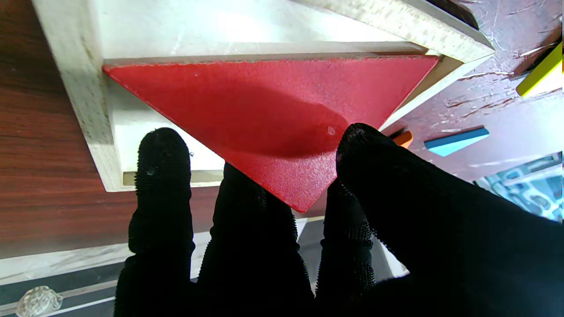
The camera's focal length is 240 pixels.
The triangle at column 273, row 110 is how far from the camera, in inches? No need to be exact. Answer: Approx. 4in
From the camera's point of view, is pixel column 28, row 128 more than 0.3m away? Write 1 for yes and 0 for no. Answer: 0
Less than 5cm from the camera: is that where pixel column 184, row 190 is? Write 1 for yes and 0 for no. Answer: 0
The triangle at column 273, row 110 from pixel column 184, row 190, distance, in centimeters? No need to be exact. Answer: Approx. 5cm
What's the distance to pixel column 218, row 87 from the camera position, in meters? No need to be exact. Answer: Approx. 0.09m
